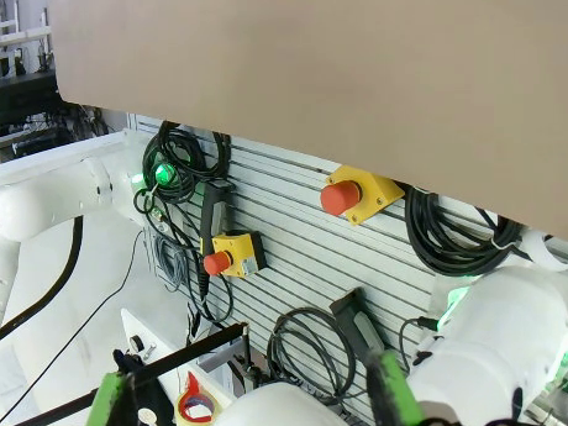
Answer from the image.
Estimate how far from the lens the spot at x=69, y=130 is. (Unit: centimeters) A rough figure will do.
346 centimeters
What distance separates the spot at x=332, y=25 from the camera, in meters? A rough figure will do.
0.41 meters
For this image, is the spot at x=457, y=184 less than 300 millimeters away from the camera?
no
